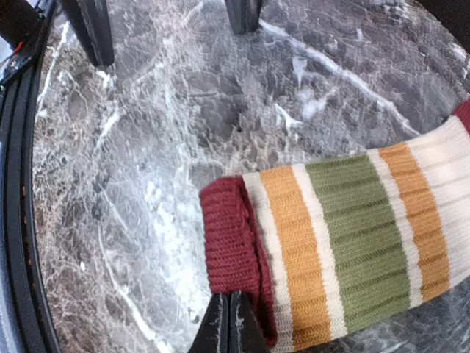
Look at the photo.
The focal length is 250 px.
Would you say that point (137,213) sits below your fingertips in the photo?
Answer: No.
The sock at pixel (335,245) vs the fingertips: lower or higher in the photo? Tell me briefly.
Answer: The sock at pixel (335,245) is higher in the photo.
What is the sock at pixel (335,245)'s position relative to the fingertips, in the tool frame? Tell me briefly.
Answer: 0.043 meters right, 0.022 meters up and 0.010 meters forward, gripper frame.
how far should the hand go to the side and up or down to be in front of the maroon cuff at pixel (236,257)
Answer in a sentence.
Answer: Correction is 0.003 meters right and 0.018 meters up.
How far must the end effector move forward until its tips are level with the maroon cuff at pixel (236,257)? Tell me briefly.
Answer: About 0.010 meters along the axis.
